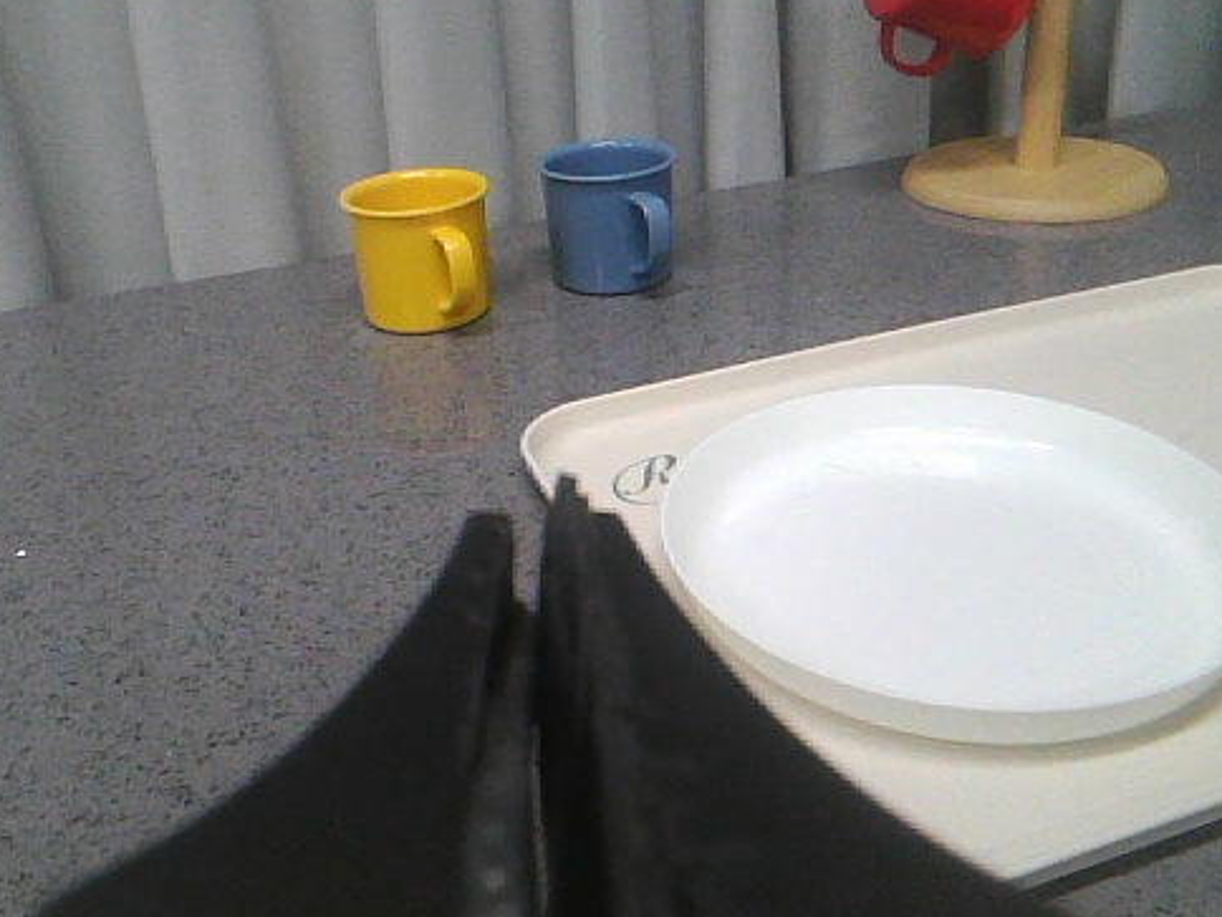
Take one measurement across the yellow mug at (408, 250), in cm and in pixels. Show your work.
Actual span ≈ 6.7 cm
Edges: (357, 250), (486, 250)
Span in the image = 486 − 357 = 129 px
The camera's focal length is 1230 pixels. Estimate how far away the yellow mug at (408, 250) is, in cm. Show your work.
Depth = focal length × actual span ÷ span in the image = 1230 × 6.7 ÷ 129 = 63.9 cm
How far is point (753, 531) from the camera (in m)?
0.43
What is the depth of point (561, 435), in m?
0.51
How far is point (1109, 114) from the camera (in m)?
0.90
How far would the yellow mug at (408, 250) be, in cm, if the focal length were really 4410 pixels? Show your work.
Depth = focal length × actual span ÷ span in the image = 4410 × 6.7 ÷ 129 = 229.0 cm
